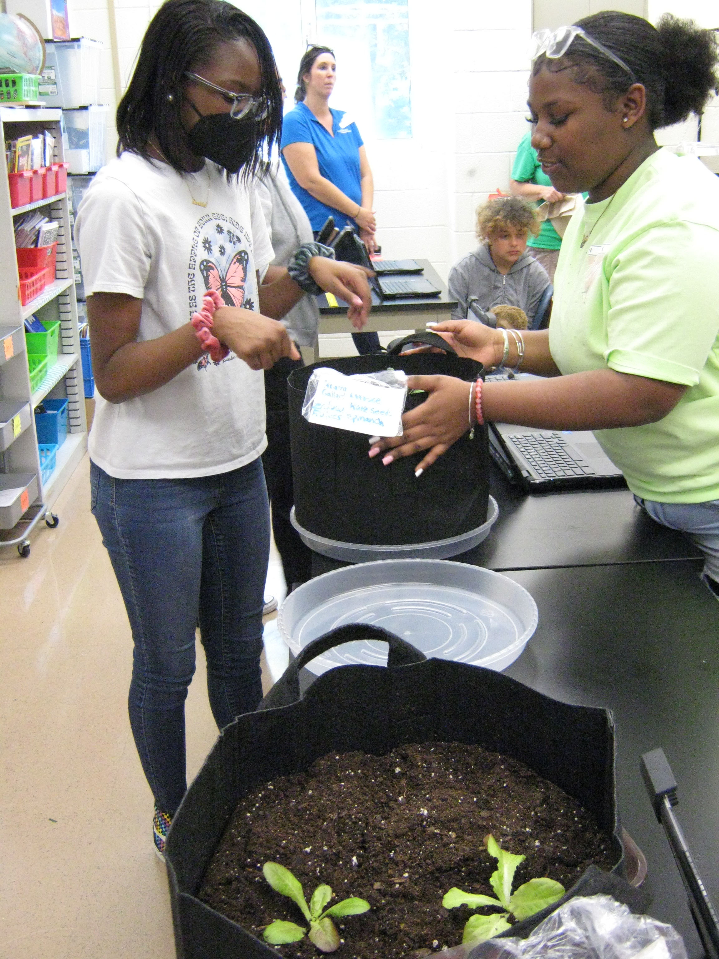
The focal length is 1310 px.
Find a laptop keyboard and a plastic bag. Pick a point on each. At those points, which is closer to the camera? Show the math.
Laptop keyboard: pixel (550, 455), depth ≈ 246.7 cm
Plastic bag: pixel (357, 401), depth ≈ 190.7 cm
Depths: 190.7 < 246.7
Answer: plastic bag
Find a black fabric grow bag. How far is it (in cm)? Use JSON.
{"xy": [374, 485], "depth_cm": 197.7}
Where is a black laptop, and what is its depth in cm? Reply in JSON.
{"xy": [550, 456], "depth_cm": 246.2}
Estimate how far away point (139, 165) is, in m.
2.026
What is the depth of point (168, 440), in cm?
209.6
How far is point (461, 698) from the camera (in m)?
1.538
